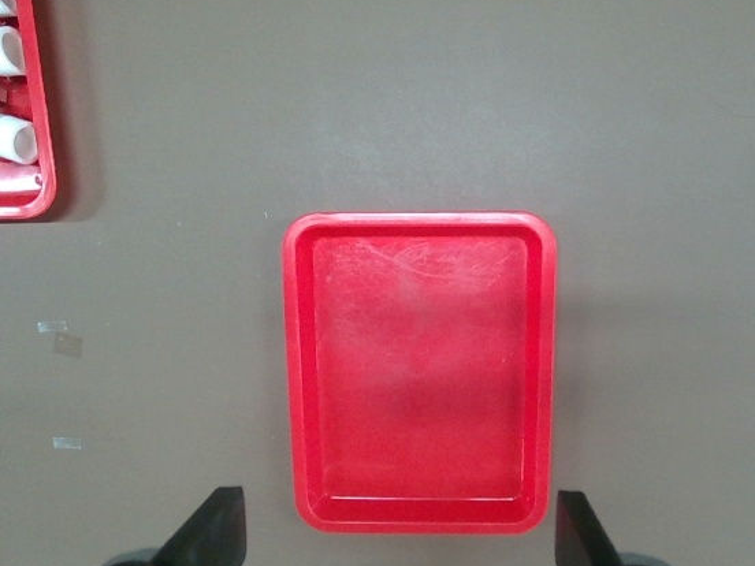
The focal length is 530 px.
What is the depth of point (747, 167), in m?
0.519
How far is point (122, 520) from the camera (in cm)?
59.6
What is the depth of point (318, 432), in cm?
56.7
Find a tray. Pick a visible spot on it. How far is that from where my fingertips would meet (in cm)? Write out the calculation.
Where the fingertips would meet: pixel (406, 502), depth ≈ 16.4 cm
Tray: pixel (420, 313), depth ≈ 55.0 cm
Ahead = object depth − fingertip depth = 55.0 − 16.4 = 38.6 cm
Right of the fingertips ≈ -1.1 cm
Down from the fingertips ≈ -5.6 cm
Distance = √(ahead² + right² + down²) = √(38.6² + (-1.1)² + (-5.6)²) = 39.0 cm
